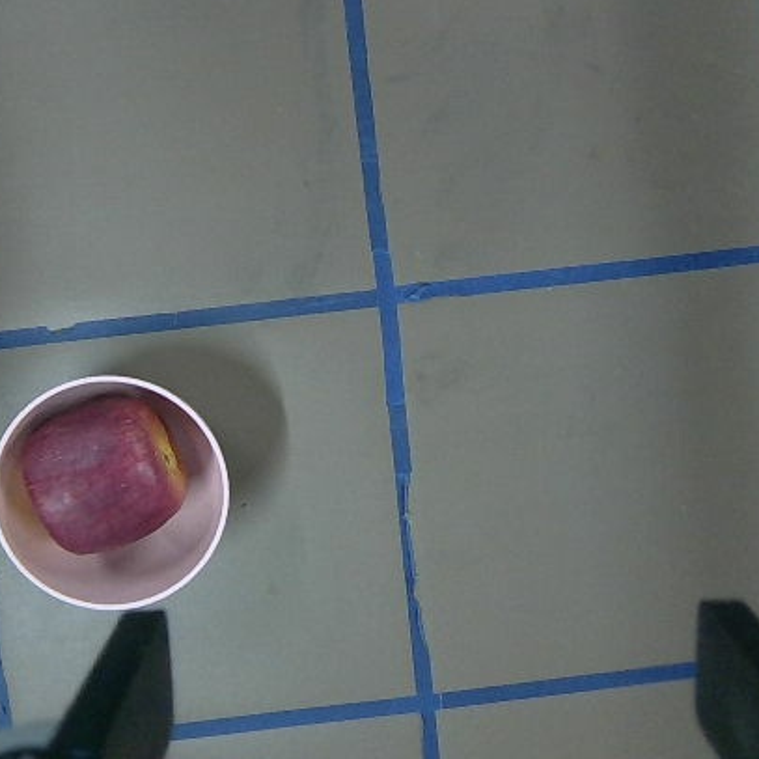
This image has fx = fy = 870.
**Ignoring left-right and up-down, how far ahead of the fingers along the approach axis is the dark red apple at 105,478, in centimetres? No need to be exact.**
26 centimetres

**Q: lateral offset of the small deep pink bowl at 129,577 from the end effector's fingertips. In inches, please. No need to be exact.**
left 6 inches

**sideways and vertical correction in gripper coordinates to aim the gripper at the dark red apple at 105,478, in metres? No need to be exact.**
left 0.14 metres; down 0.05 metres

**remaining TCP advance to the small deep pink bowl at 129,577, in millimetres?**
291 millimetres

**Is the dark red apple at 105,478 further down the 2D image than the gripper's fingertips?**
no

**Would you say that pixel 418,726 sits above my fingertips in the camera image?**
no

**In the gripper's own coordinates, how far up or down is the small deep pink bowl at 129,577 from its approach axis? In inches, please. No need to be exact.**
down 4 inches

